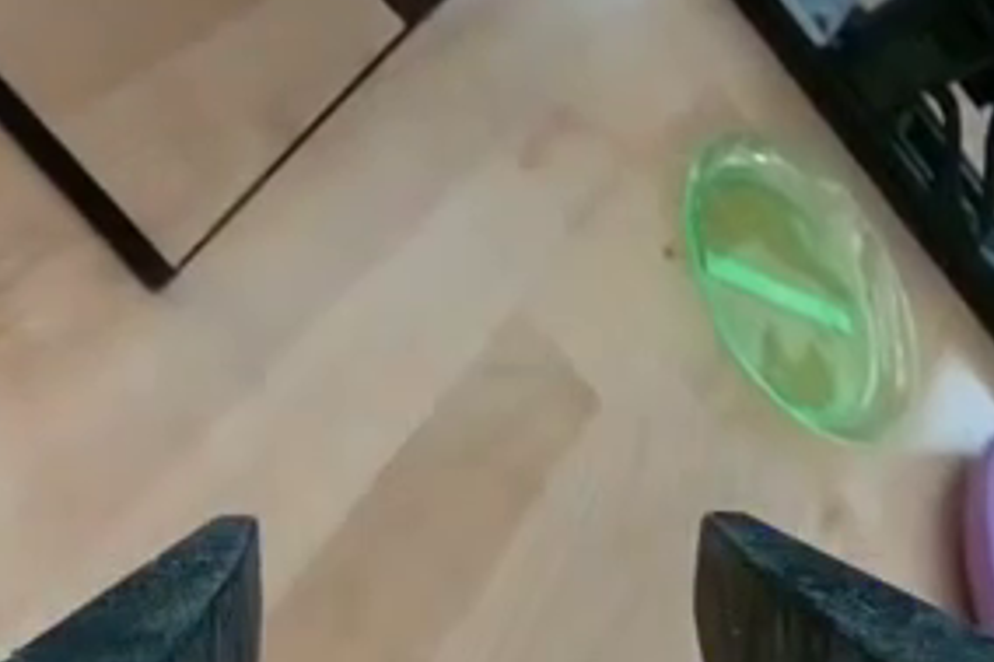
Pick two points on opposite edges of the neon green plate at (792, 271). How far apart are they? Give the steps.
Physical size: about 15.3 cm
Edge pixels: (724, 137), (873, 434)
Apparent size = sqrt((873 - 724)^2 + (434 - 137)^2) = 332 px
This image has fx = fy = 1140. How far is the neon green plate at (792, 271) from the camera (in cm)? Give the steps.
Depth = focal length * physical size / apparent size = 1140 * 15.3 / 332 = 52.5 cm
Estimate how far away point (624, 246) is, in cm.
46.1
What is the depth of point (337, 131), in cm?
39.1
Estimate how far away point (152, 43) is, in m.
0.358
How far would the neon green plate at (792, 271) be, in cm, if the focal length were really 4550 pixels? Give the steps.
Depth = focal length * physical size / apparent size = 4550 * 15.3 / 332 = 209.7 cm
